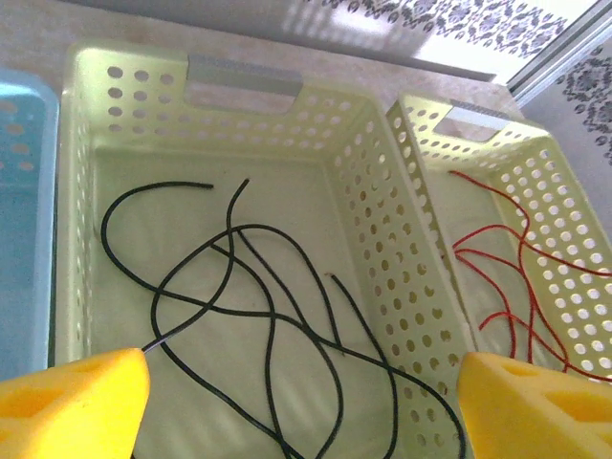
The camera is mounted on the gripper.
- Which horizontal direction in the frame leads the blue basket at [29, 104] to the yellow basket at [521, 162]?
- right
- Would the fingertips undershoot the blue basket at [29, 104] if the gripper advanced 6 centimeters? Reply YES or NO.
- YES
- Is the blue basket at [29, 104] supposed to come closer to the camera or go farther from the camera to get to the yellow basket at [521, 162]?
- farther
